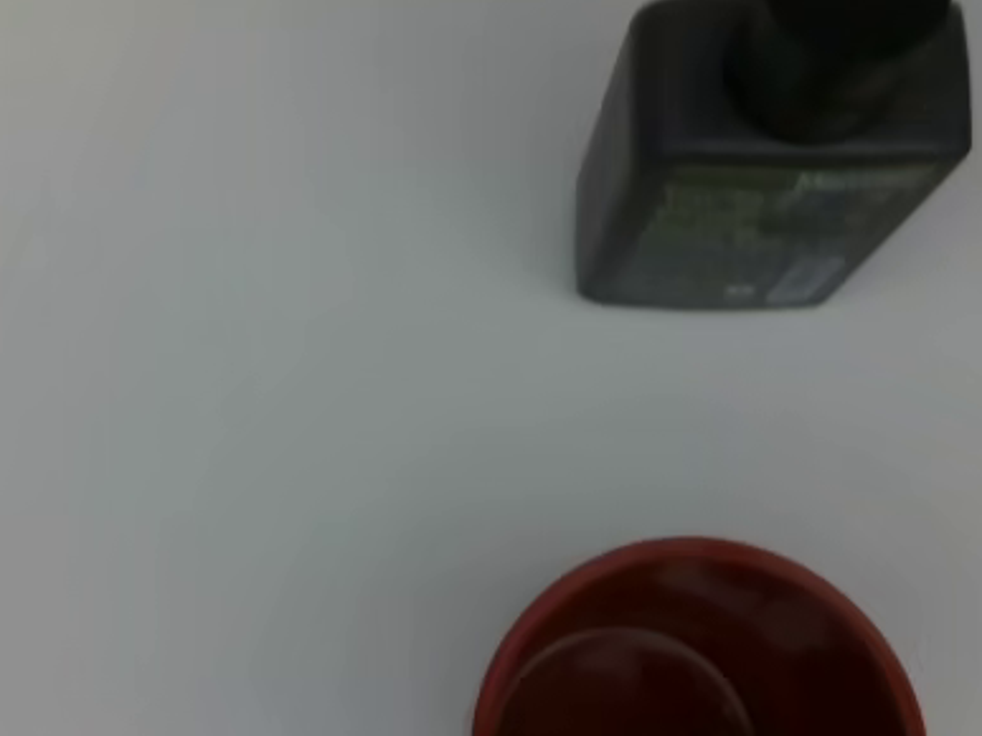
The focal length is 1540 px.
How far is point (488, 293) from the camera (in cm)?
39.5
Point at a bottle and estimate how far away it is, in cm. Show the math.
Position in the image: (782, 118)
Endpoints: (605, 105), (968, 105)
Apparent size = 968 - 605 = 363 px
Physical size ~ 7.1 cm
Distance from the camera = focal length * physical size / apparent size = 1540 * 7.1 / 363 = 30.1 cm
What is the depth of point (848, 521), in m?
0.383
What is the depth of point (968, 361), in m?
0.392
